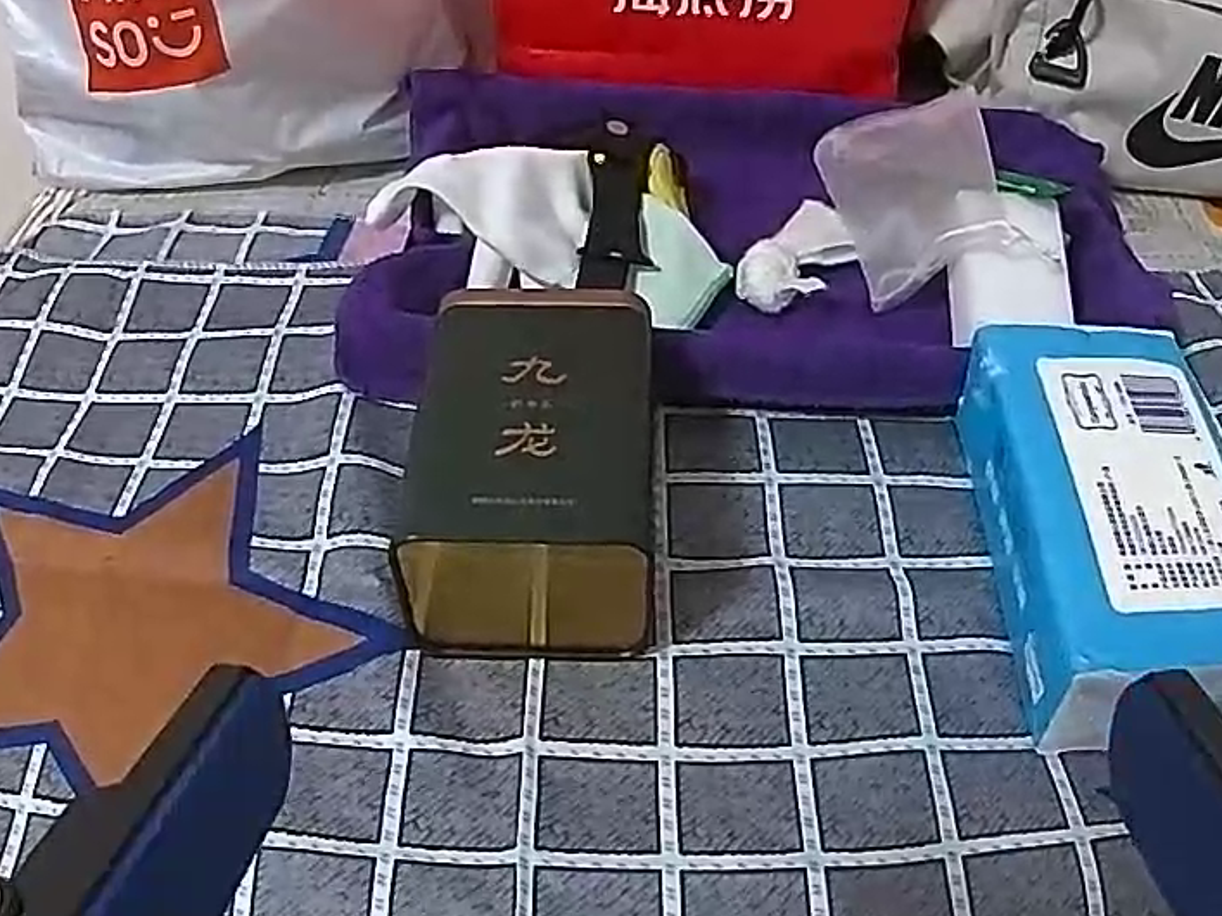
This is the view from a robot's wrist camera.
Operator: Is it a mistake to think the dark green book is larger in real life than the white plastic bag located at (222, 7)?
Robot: yes
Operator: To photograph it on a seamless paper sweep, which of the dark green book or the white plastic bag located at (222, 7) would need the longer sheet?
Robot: the white plastic bag
